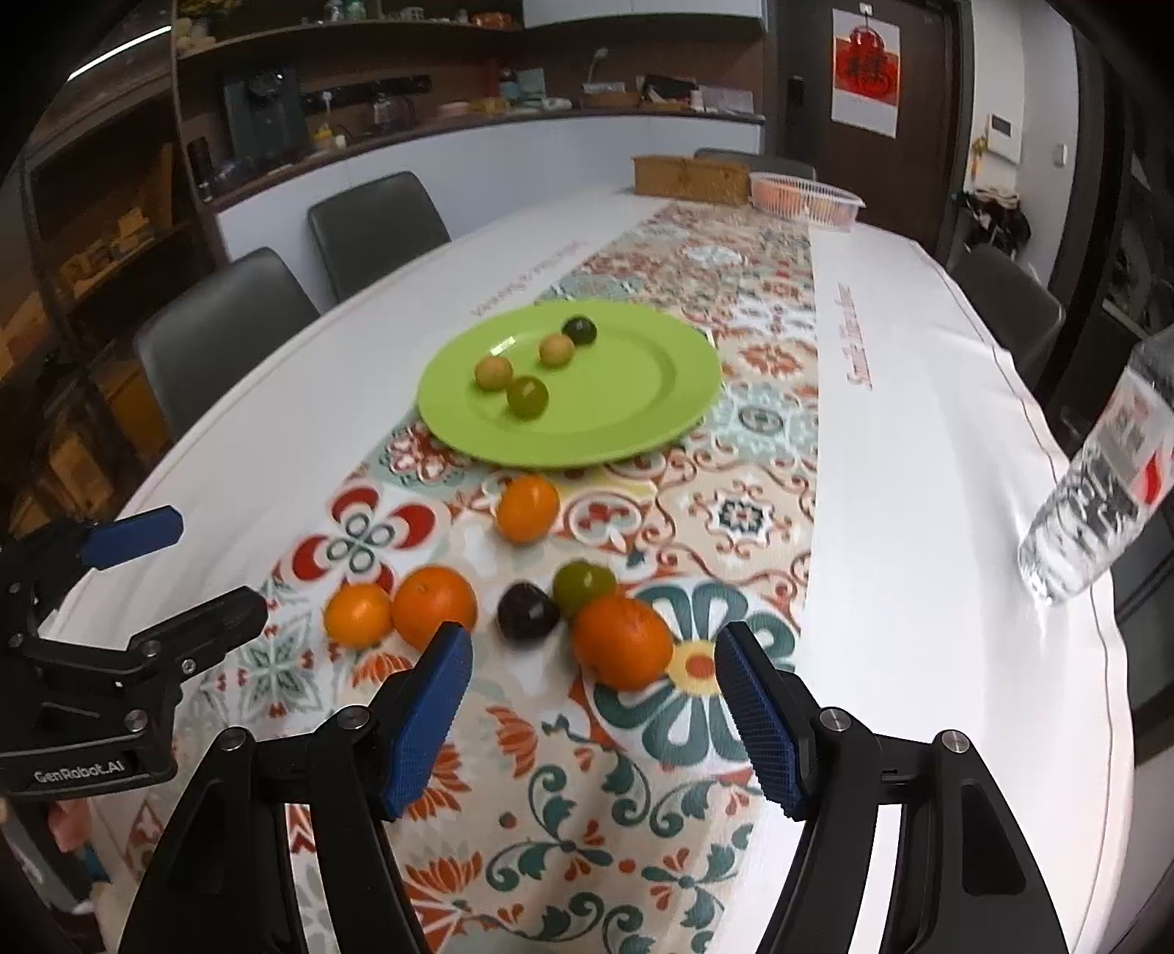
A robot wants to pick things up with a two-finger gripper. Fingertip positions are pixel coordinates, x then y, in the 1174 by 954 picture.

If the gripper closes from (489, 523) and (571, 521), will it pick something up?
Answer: Yes

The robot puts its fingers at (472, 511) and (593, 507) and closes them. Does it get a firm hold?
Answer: Yes

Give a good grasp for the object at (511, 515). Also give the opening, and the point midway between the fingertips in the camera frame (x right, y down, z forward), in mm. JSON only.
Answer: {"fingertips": [[480, 536], [580, 511]], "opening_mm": 54, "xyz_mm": [-34, 10, 236]}

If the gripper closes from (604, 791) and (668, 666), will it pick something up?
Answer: No

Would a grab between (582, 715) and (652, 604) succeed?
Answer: Yes

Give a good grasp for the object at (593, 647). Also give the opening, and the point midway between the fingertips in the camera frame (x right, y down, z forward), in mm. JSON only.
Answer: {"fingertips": [[557, 721], [679, 599]], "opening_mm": 77, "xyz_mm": [12, 65, 183]}

